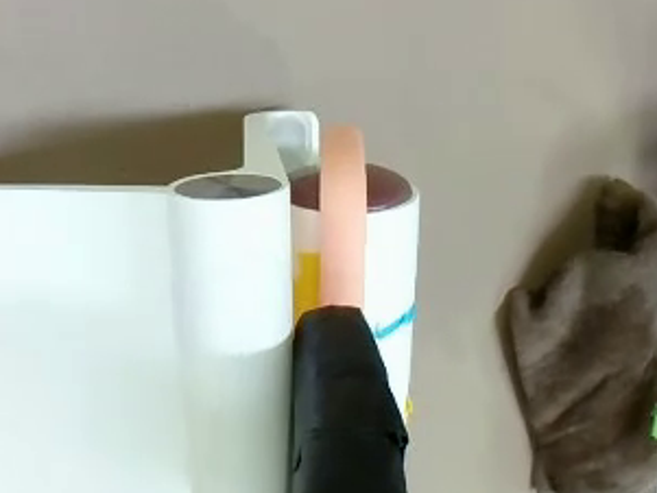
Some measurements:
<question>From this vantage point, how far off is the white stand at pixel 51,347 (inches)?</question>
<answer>7.6 inches</answer>
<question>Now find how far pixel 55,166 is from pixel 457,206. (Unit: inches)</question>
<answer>7.1 inches</answer>
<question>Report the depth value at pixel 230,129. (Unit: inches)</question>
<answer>10.2 inches</answer>
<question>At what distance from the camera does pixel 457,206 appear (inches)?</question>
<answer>13.5 inches</answer>
